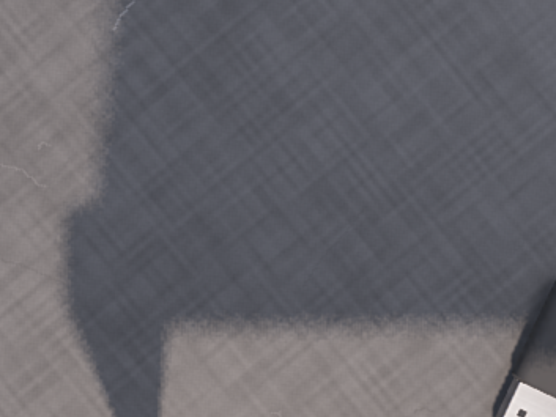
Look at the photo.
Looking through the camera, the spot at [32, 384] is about 13.9 centimetres away.
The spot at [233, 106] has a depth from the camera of 13.6 centimetres.
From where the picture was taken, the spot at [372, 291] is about 13.1 centimetres away.
